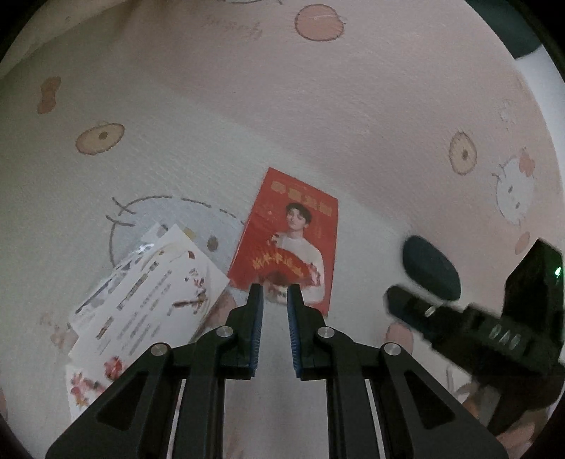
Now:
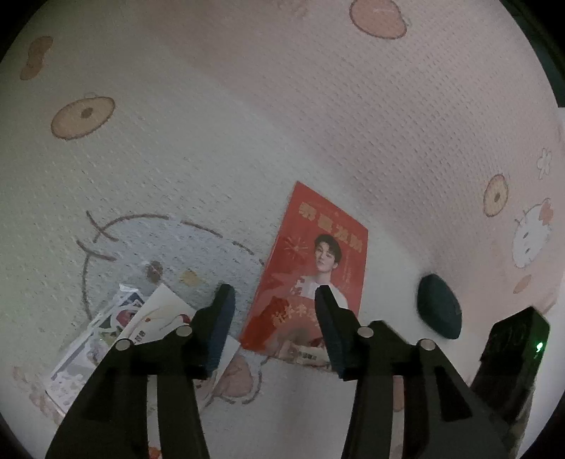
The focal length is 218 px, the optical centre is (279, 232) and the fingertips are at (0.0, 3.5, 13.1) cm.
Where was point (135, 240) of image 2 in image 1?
[148, 212]
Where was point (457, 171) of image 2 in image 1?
[414, 137]
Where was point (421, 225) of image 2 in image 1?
[390, 190]
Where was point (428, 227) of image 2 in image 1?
[398, 191]
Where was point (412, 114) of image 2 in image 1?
[358, 96]
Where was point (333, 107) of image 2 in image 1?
[289, 105]
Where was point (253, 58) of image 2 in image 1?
[220, 78]
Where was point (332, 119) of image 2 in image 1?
[290, 114]
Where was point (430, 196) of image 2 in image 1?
[392, 163]
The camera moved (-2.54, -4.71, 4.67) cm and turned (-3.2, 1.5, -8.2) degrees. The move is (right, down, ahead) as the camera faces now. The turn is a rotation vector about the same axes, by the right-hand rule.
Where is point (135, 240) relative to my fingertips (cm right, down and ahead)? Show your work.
In image 1: (148, 212)
Lens distortion: too large to triangulate
Depth by eye: about 11.2 cm
Right of the camera: about -8.8 cm
Down from the camera: about 0.5 cm
Offset = (right, down, depth) - fingertips = (-8.8, 0.5, 11.2) - (0.0, 3.5, 13.1) = (-8.8, -3.0, -1.9) cm
Between the fingers? no
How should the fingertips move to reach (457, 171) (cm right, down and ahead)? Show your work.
In image 1: (414, 137)
Lens distortion: too large to triangulate
Depth by eye: about 20.2 cm
Right of the camera: about 23.0 cm
Down from the camera: about -7.8 cm
Offset = (right, down, depth) - fingertips = (23.0, -7.8, 20.2) - (0.0, 3.5, 13.1) = (23.0, -11.3, 7.1) cm
Between the fingers? no
